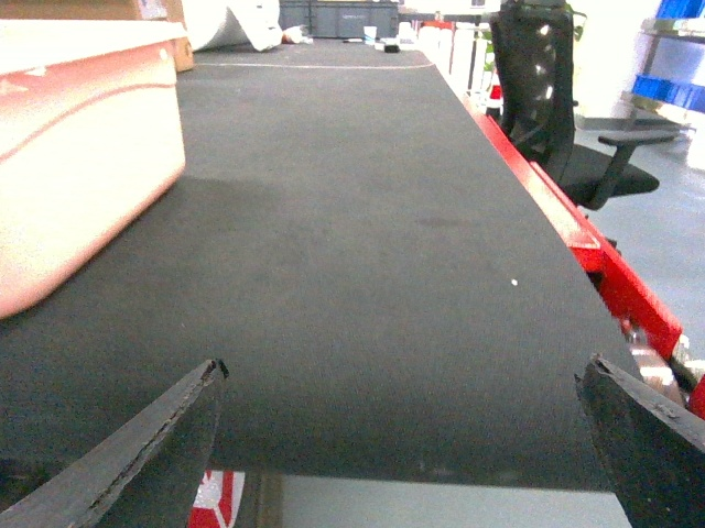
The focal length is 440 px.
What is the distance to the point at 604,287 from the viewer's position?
355mm

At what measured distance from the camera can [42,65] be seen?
0.751 ft

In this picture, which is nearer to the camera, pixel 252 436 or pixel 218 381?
pixel 218 381

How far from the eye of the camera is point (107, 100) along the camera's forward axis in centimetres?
30.8

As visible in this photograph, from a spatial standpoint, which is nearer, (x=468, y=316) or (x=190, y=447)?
(x=190, y=447)

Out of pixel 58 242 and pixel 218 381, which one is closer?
pixel 218 381

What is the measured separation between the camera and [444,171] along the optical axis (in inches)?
21.06

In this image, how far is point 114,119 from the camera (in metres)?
0.32

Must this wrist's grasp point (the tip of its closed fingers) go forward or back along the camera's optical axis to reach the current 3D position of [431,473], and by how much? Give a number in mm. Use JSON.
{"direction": "forward", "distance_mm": 125}

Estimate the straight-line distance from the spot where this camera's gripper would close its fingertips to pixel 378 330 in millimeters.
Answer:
173

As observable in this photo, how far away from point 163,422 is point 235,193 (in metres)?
0.41

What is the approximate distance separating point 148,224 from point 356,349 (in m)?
0.24

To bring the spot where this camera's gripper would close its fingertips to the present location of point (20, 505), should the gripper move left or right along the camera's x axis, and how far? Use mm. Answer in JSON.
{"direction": "left", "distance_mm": 57}

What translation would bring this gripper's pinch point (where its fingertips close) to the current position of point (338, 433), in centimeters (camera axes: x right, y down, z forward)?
(-1.9, 6.2, 12.9)

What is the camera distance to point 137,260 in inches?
13.30

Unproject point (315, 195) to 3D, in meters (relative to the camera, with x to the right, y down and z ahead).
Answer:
(-0.044, -0.081, 0.457)

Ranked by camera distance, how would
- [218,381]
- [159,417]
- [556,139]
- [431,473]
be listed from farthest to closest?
[556,139]
[431,473]
[218,381]
[159,417]

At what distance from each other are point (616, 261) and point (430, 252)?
150 millimetres

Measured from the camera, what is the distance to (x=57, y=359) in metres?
0.26

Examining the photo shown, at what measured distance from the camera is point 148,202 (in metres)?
0.40

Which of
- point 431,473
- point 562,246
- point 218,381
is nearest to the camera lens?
point 218,381

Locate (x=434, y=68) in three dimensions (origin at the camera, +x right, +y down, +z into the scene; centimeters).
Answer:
(24.4, -65.1, 139.2)

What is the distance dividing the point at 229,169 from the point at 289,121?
26.7 centimetres

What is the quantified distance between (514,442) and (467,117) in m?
0.69

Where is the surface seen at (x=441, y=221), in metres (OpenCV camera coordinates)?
(0.076, -0.047, 0.403)

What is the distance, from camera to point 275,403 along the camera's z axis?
239mm

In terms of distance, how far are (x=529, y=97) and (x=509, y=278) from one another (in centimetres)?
148.5
